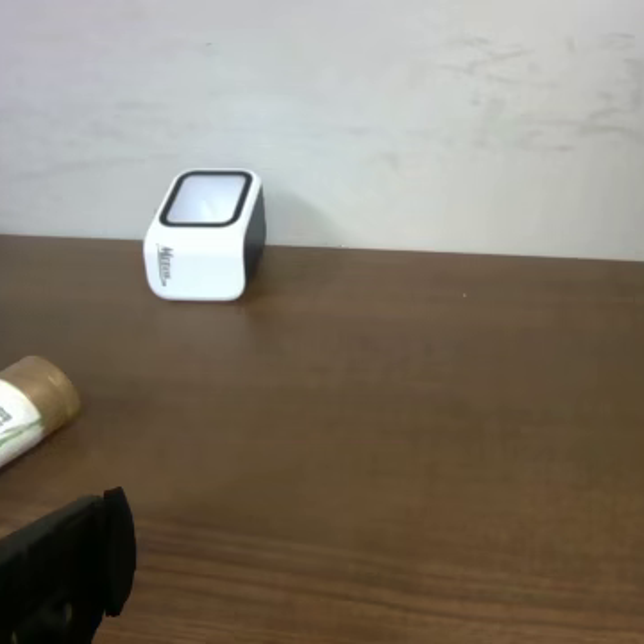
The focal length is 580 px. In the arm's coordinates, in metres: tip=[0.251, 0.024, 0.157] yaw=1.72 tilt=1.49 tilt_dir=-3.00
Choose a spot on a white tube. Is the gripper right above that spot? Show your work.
White tube: pixel (2, 414)
Where the gripper would land: below the image
Error right in the image ≈ -0.228 m
Error up in the image ≈ 0.192 m
Image right, in the arm's axes = (cos(yaw), sin(yaw)) = (cos(1.72), sin(1.72)) = (-0.149, 0.989)
Image up, in the arm's axes = (-sin(yaw), cos(yaw)) = (-0.989, -0.149)
Move = error right × image right + error up × image up = -0.228 × (-0.149, 0.989) + 0.192 × (-0.989, -0.149) = (-0.156, -0.254) m
Target = tip + move = (0.251, 0.024) + (-0.156, -0.254) = (0.095, -0.230) m
Length of the move = √((-0.156)² + (-0.254)²) = 0.298 m
Lined up (within 0.02 m)? 0.298 ≥ 0.02, so no
